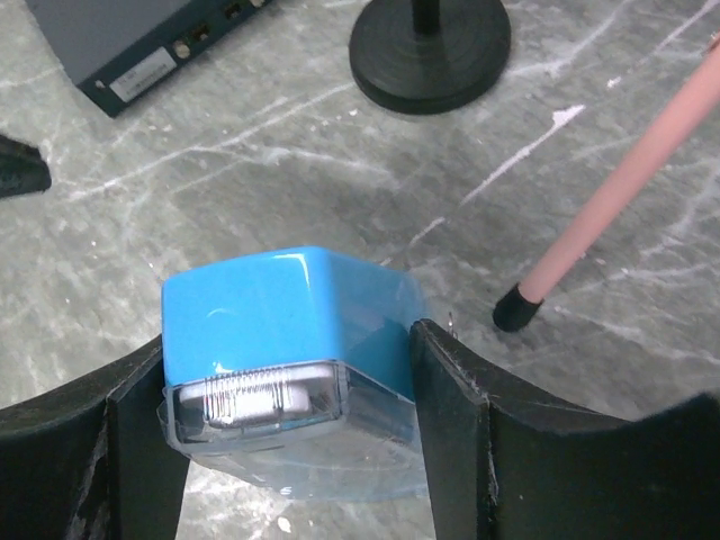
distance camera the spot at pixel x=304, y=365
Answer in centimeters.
9.6 centimeters
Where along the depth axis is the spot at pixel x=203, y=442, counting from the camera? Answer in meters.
0.095 meters
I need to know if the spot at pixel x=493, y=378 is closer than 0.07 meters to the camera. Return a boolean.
false
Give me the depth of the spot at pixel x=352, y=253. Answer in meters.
0.309 meters
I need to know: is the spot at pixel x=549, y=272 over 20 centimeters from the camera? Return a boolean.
true
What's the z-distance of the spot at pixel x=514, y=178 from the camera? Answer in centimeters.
30.7 centimeters
